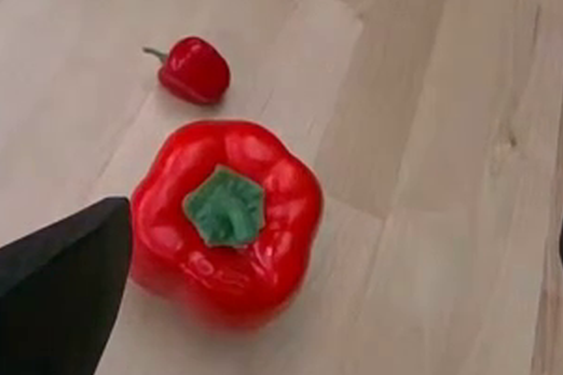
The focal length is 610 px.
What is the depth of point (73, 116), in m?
0.299
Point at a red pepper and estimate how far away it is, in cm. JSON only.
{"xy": [228, 213], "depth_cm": 21.4}
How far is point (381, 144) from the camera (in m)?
0.339
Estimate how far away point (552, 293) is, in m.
0.324
